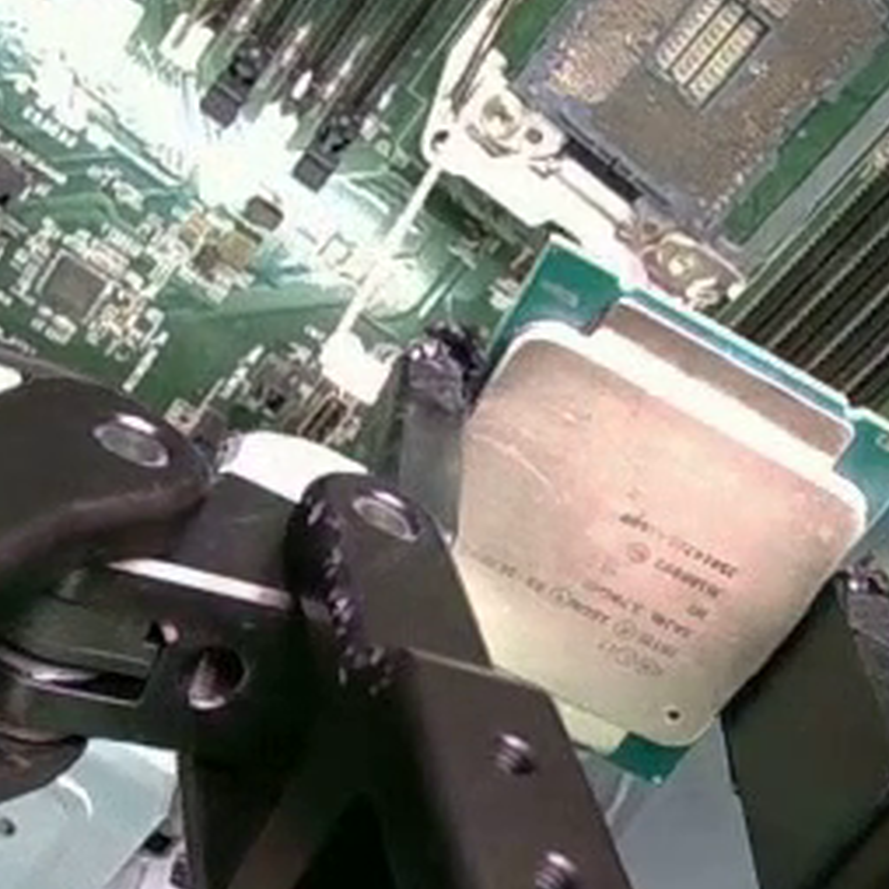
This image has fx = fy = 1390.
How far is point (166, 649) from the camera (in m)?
0.106
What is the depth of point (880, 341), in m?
0.299
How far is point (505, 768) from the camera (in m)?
0.087
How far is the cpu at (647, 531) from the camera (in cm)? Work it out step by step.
Actual span ≈ 4.2 cm
Edges: (463, 425), (797, 618)
Apparent span = sqrt((797 - 463)^2 + (618 - 425)^2) = 386 px
Distance = focal length * actual span / apparent span = 1390 * 4.2 / 386 = 15.1 cm
